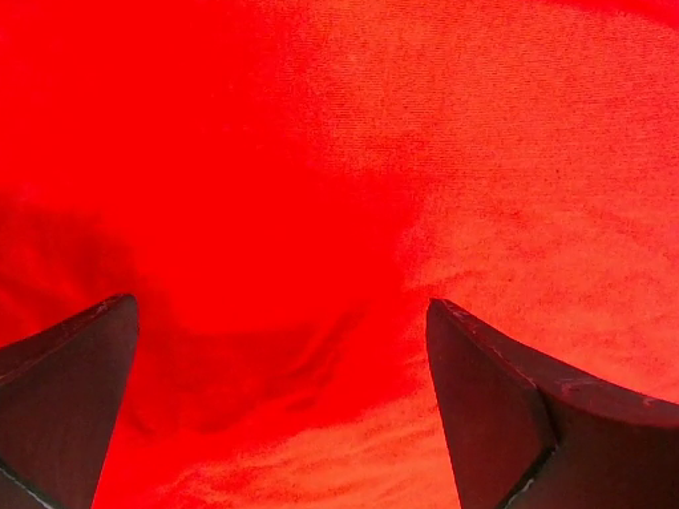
Measured in 3D, the distance from pixel (657, 407) to pixel (651, 318) is 0.173 metres.
Pixel (177, 363) and pixel (233, 176) sit about 0.064 metres from each other.
The camera is separated from pixel (177, 363) by 0.163 metres.
